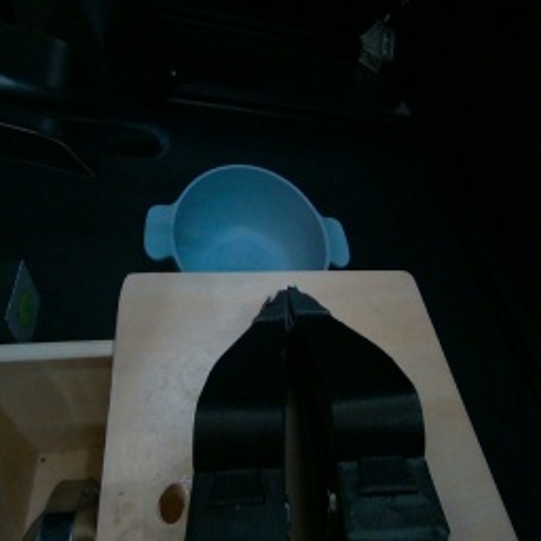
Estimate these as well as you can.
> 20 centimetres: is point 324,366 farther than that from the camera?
no
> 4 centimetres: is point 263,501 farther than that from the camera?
yes
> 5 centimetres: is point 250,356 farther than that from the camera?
yes
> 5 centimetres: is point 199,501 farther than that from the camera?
yes
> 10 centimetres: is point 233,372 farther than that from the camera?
no
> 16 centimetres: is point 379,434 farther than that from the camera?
no
